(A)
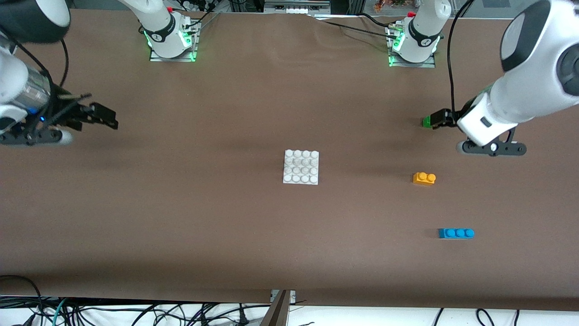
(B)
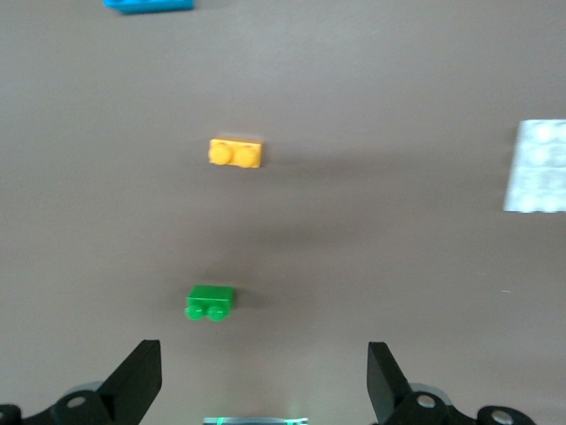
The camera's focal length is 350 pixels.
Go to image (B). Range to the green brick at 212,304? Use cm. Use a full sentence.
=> Along the camera's viewing axis, the green brick at 212,304 is 52.4 centimetres out.
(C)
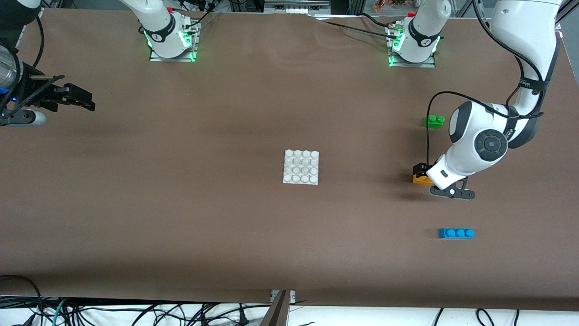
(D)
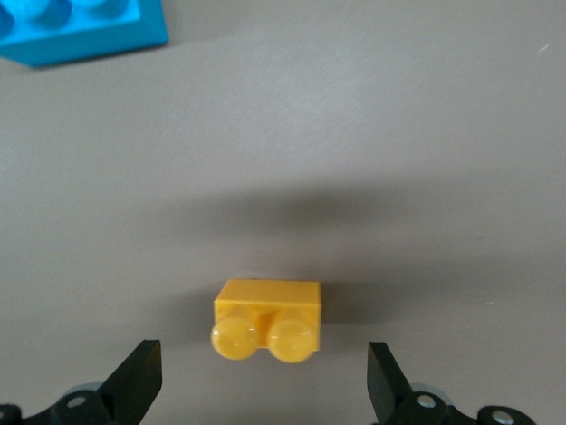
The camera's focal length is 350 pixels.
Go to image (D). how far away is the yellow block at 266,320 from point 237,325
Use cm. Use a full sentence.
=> The actual distance between point 237,325 and the yellow block at 266,320 is close to 1.9 centimetres.
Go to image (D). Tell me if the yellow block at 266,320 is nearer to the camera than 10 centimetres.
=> No.
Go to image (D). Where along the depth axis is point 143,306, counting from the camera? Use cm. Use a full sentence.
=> Looking through the camera, point 143,306 is about 24.7 centimetres away.
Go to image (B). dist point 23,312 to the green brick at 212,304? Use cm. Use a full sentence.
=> The actual distance between point 23,312 and the green brick at 212,304 is close to 33.5 centimetres.
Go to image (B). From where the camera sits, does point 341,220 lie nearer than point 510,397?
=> Yes.
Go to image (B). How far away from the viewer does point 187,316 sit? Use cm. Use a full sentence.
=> The range from the camera to point 187,316 is 57.6 centimetres.
